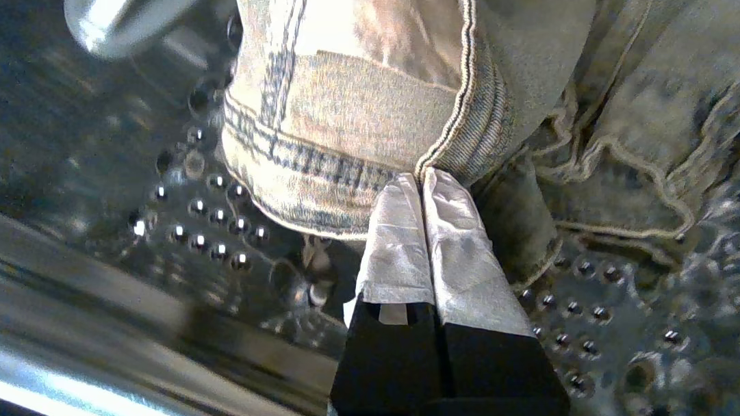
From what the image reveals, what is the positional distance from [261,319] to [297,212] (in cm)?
8.4

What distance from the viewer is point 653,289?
18.3 centimetres

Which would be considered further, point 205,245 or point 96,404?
point 205,245

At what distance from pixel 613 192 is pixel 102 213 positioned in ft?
0.77

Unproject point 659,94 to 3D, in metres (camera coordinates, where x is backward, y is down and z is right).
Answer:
(-0.184, -0.049, 0.125)

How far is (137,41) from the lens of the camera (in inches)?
8.68

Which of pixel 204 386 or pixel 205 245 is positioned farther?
pixel 205 245

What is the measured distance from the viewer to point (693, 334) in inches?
6.70

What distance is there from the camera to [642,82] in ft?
0.61

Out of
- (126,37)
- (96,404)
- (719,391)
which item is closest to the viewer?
(96,404)

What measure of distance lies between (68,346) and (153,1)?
17.2 cm

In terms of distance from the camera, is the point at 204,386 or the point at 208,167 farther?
the point at 208,167

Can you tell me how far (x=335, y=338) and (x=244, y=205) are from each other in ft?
0.26

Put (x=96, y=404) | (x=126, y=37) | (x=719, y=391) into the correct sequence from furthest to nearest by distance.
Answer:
(x=126, y=37), (x=719, y=391), (x=96, y=404)

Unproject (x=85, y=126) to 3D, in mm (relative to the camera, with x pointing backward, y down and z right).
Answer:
(-211, -39, -135)

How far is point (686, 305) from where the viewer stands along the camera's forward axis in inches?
6.90

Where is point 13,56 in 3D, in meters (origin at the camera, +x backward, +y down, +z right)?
(-0.200, -0.068, -0.160)

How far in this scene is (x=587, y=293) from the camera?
0.19 meters

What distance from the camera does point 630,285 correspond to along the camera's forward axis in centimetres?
18.7

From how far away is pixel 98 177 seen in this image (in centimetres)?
21.0

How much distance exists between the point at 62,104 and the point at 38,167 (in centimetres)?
3.2

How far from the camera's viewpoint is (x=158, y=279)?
20.4 cm

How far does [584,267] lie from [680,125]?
7.2cm
